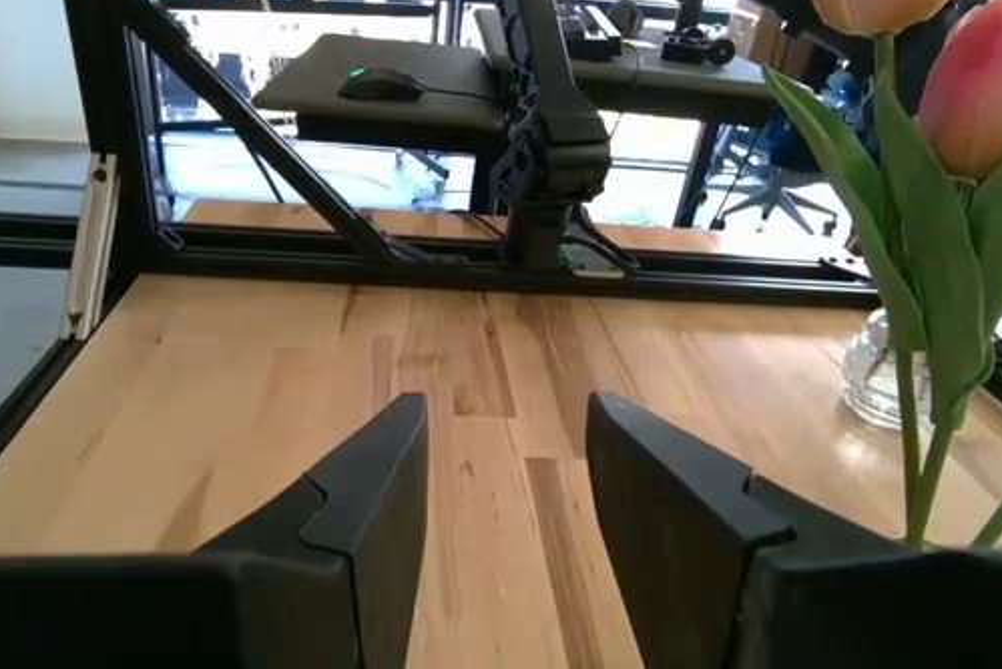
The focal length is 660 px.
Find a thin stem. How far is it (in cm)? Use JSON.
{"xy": [906, 378], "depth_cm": 19.4}
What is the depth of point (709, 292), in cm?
63.3
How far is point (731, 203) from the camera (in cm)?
321.0
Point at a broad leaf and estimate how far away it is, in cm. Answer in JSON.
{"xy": [848, 165], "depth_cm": 18.3}
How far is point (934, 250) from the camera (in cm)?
17.7
